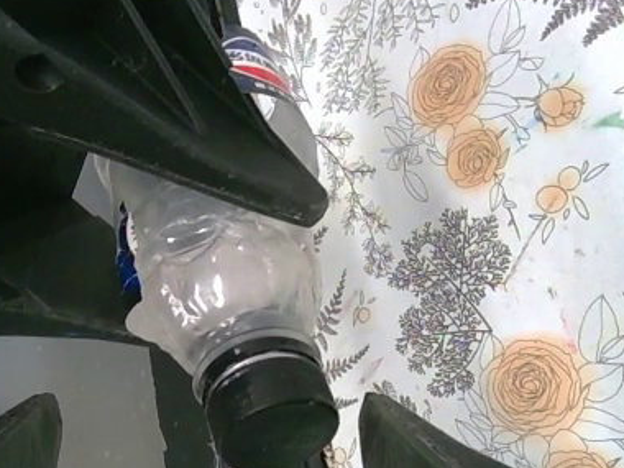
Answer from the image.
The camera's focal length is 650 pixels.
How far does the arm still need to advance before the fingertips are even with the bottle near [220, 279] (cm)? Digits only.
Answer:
2.8
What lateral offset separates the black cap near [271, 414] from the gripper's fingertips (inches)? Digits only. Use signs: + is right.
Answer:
0.5
